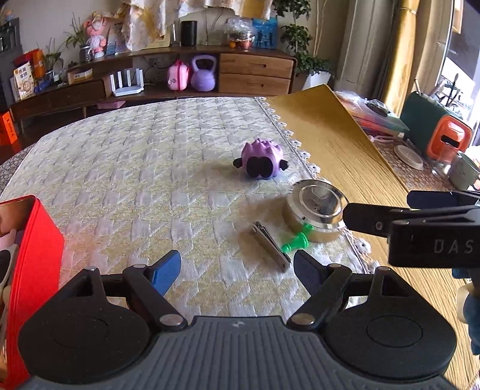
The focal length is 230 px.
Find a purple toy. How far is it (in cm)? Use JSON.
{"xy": [260, 159], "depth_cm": 25.9}
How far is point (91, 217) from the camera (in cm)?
22.0
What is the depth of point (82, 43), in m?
1.110
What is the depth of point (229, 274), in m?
0.192
